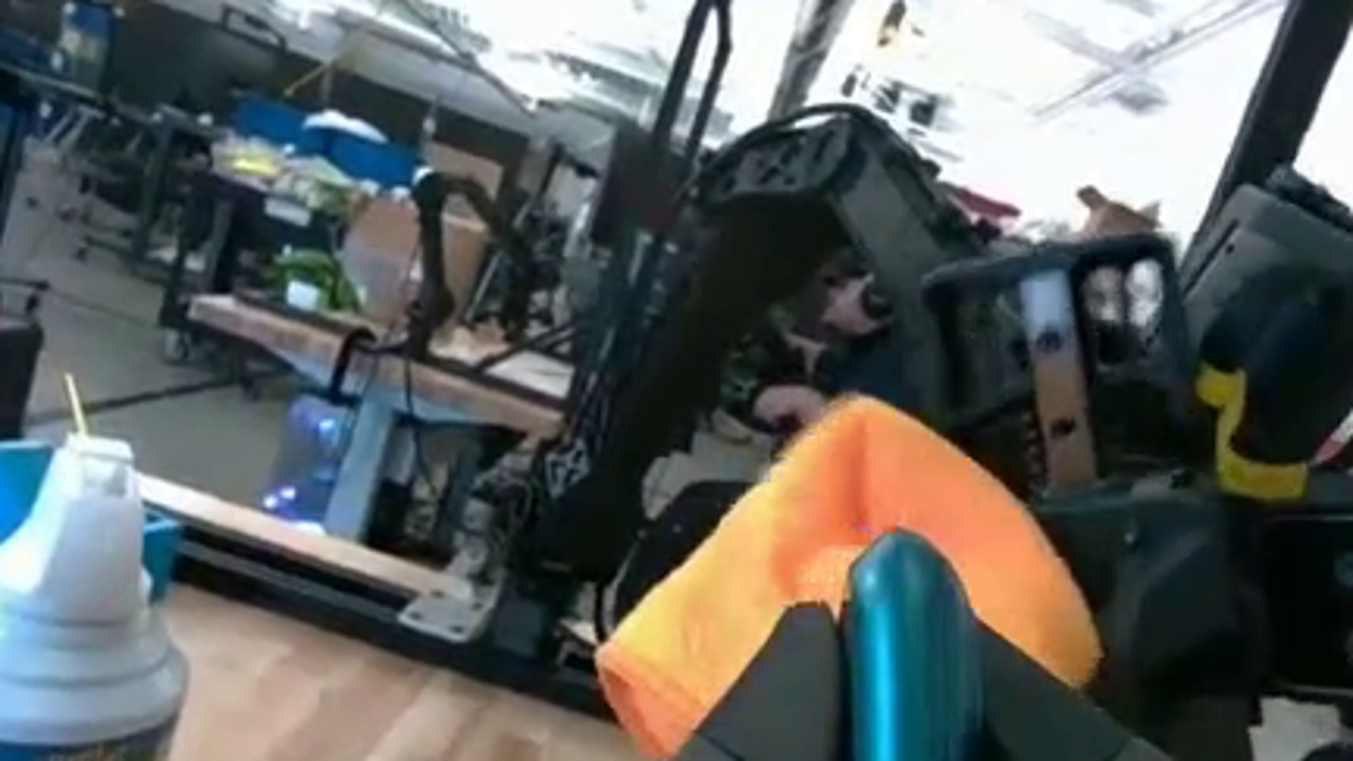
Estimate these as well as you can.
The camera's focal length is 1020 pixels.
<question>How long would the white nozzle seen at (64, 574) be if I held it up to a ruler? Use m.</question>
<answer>0.046 m.</answer>
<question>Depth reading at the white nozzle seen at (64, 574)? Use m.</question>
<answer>0.247 m.</answer>
